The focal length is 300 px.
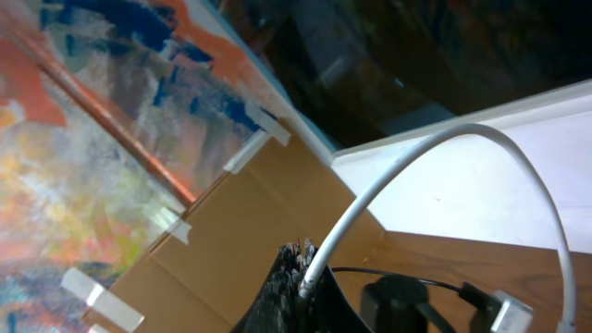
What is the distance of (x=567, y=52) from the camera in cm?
185.1

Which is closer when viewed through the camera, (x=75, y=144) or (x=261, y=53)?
(x=75, y=144)

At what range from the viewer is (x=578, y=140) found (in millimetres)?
487

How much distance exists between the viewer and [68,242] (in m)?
0.78

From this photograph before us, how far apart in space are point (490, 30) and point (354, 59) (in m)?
1.28

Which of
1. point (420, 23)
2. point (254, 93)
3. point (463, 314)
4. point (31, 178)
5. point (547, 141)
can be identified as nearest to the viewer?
point (547, 141)

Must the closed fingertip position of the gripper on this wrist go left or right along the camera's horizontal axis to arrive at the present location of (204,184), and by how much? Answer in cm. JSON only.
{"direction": "left", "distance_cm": 27.5}

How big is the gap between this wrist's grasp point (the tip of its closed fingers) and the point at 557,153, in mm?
637

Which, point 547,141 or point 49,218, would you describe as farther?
point 49,218

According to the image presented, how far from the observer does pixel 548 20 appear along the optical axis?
1.85 m

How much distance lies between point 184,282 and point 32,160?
1.687ft

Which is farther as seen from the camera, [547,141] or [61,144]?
[61,144]

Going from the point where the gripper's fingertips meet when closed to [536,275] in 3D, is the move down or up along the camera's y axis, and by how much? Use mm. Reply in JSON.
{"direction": "down", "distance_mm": 214}

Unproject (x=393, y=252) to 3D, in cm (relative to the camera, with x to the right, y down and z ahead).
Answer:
(35.5, 31.2, 105.9)

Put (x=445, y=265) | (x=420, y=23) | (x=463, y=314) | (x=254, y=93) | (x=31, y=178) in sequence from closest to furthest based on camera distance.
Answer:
(x=463, y=314)
(x=31, y=178)
(x=445, y=265)
(x=254, y=93)
(x=420, y=23)

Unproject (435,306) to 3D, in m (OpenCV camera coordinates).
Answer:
(0.374, 0.374, 0.785)

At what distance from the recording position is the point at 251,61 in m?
1.04

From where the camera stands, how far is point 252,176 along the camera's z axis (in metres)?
1.00

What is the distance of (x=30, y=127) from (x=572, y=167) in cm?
120.5

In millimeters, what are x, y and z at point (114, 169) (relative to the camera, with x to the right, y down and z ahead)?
(-504, 14, 841)

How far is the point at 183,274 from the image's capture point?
2.886 ft

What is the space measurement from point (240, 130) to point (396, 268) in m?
0.69

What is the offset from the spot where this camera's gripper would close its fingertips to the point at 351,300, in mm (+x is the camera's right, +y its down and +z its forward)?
(201, 427, 927)

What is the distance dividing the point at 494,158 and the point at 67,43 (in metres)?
1.11

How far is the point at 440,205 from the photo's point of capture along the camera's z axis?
2.793 ft

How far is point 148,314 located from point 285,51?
2.918 feet

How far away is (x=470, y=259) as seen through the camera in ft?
2.69
